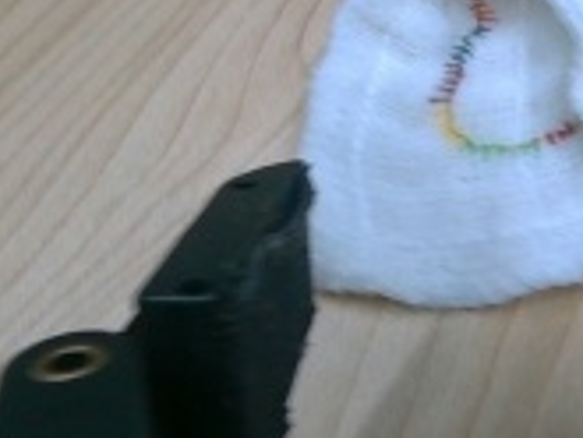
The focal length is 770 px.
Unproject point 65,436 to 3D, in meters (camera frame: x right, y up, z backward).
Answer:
(-0.018, -0.018, -0.067)

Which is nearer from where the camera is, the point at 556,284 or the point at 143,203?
the point at 556,284

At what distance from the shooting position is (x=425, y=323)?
0.132 metres

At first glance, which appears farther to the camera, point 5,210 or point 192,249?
point 5,210

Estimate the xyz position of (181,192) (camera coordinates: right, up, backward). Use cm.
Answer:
(-2.0, 0.5, -15.3)

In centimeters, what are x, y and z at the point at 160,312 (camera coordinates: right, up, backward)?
(-1.2, -0.9, -7.5)

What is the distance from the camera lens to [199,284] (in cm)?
7.7

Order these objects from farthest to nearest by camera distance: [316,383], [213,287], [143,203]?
[143,203] → [316,383] → [213,287]

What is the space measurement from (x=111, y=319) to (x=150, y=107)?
0.154 ft

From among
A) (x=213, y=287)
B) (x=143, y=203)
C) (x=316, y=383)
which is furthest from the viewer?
(x=143, y=203)

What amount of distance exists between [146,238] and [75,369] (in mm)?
72

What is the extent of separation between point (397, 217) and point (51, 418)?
85 millimetres

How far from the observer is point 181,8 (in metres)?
0.179

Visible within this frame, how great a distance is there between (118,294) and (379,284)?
46mm

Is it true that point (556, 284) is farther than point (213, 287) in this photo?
Yes

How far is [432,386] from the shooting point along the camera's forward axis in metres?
0.125

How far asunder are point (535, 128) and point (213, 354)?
97 mm

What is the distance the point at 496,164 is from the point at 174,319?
0.090 meters

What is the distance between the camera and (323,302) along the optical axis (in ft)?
0.448

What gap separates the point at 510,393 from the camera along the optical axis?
0.403 feet

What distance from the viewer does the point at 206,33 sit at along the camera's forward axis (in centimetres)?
17.4

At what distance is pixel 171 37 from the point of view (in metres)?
0.175

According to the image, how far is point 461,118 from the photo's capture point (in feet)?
0.502
